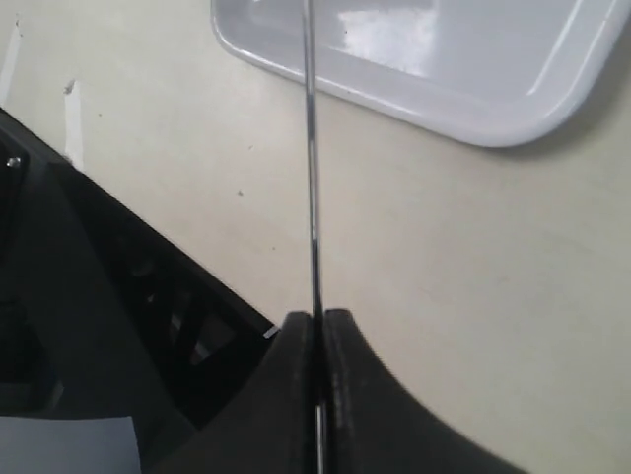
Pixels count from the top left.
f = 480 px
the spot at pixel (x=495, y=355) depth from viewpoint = 7 in.
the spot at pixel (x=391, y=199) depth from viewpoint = 8 in.
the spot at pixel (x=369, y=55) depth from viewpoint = 9 in.
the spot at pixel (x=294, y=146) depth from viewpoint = 10 in.
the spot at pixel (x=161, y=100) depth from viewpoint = 12 in.
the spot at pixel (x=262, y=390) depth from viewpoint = 3 in.
